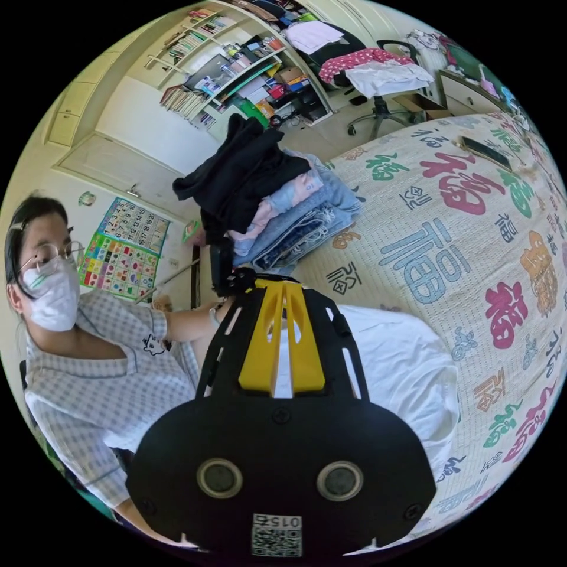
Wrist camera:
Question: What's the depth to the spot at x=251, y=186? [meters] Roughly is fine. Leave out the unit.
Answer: 0.21

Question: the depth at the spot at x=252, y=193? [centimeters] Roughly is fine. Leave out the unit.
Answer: 22

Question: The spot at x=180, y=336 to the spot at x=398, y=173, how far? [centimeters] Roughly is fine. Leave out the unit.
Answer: 69

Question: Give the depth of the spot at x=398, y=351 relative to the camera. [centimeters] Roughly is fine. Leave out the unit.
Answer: 22

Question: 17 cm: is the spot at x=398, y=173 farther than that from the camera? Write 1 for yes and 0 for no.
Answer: 1

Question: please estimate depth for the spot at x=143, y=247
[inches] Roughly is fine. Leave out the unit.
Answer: 44

